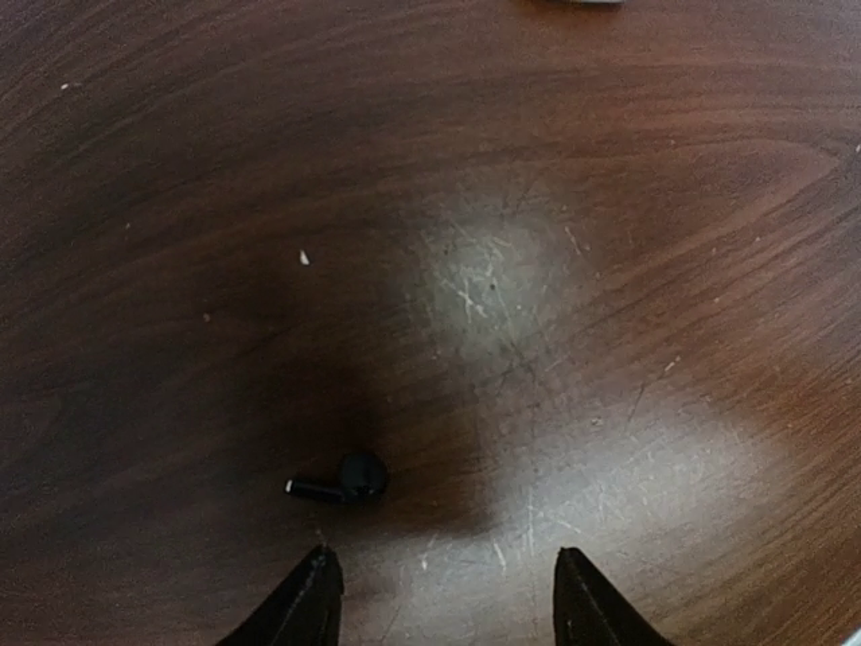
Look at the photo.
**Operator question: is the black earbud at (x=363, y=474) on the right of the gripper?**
No.

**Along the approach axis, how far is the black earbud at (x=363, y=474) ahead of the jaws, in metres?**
0.039 metres.

